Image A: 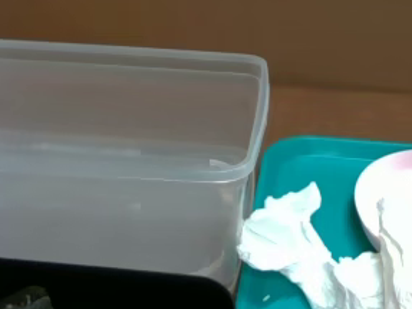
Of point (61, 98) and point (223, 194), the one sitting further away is point (61, 98).
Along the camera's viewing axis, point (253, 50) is 591 mm out.
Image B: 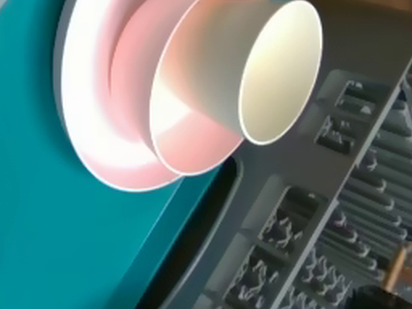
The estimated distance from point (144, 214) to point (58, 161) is 106 mm.
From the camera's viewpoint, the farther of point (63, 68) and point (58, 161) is point (58, 161).
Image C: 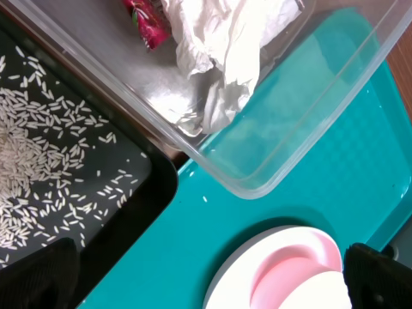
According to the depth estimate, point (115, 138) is 219 mm from the camera.
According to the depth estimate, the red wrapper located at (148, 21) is 170 mm from the camera.
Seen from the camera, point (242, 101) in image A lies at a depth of 408 mm.
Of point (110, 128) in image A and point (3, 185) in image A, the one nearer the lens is point (3, 185) in image A.
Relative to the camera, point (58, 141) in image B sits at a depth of 303 mm.
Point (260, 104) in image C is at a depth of 255 mm.
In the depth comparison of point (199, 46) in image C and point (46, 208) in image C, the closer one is point (199, 46) in image C.
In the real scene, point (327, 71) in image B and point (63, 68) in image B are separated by 233 mm, point to point.
